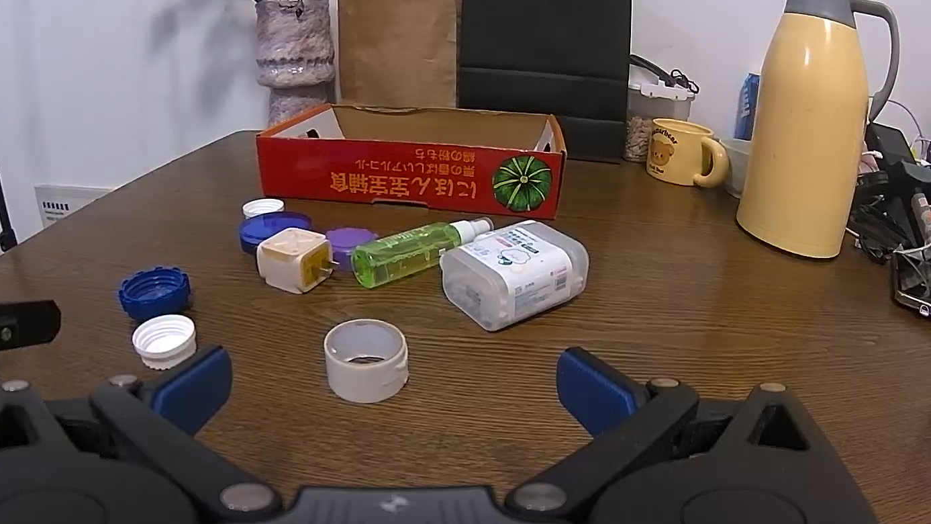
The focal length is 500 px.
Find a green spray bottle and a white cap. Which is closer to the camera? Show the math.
Green spray bottle: pixel (415, 253), depth ~ 37.1 cm
White cap: pixel (164, 340), depth ~ 27.6 cm
Compare the depths: 27.6 < 37.1
Answer: white cap
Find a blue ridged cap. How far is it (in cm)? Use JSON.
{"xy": [155, 292], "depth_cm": 33.2}
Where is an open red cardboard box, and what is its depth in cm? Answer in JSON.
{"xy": [409, 178], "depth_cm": 50.7}
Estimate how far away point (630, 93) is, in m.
0.669
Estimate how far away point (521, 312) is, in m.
0.311
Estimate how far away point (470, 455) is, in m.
0.219
